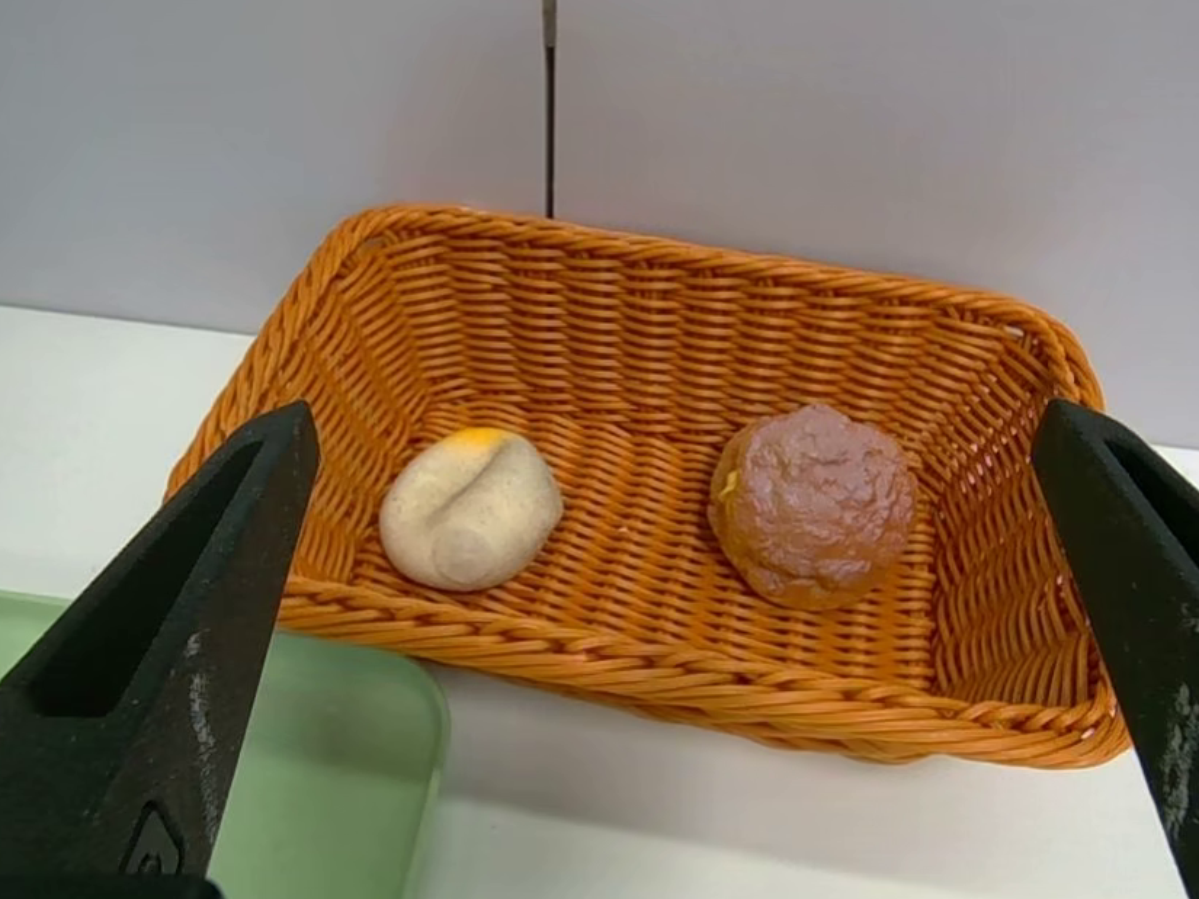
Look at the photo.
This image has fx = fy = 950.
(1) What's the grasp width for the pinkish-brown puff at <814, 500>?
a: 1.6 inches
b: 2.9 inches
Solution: b
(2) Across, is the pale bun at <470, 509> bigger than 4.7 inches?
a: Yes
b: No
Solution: b
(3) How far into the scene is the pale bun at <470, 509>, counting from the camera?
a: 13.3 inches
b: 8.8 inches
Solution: a
